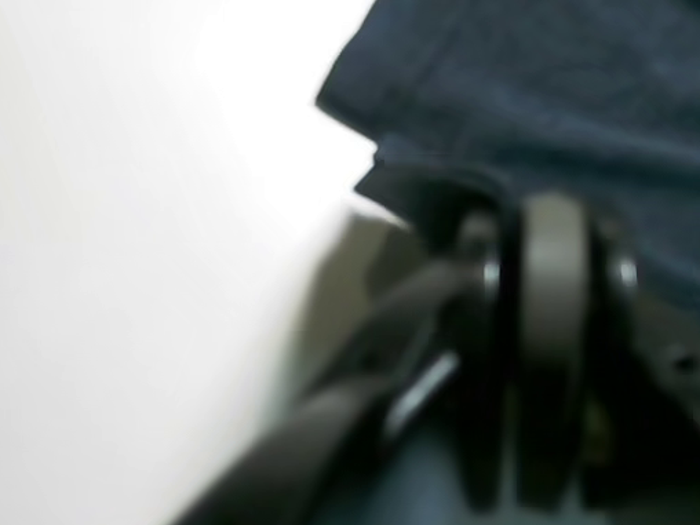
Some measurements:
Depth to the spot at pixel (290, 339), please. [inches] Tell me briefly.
The spot at pixel (290, 339) sits 7.2 in from the camera.
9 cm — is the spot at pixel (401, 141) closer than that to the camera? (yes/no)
No
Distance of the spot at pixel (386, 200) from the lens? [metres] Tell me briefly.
The spot at pixel (386, 200) appears at a camera distance of 0.186 m.
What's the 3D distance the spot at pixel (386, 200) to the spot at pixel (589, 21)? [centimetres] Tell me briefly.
Going straight from the spot at pixel (386, 200) to the spot at pixel (589, 21) covers 8.4 cm.
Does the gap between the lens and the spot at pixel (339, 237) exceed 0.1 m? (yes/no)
Yes
